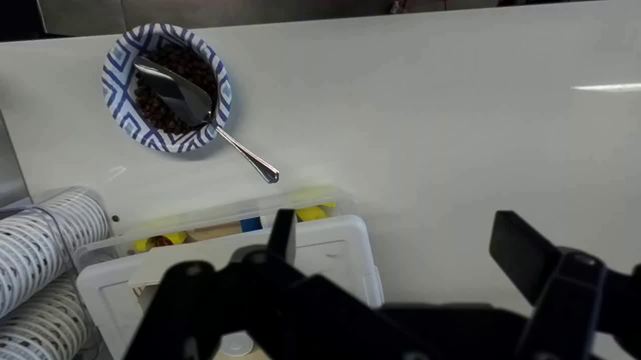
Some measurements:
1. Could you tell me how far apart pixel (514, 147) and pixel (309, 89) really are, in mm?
293 millimetres or so.
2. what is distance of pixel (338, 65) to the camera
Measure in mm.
Pixel (338, 65) sits about 472 millimetres away.
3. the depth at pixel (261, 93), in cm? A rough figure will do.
I'd say 48 centimetres.
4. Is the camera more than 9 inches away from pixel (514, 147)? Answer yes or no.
Yes.
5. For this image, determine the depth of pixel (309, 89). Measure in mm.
Looks like 480 millimetres.
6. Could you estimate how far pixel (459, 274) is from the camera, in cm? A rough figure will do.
Depth: 57 centimetres.
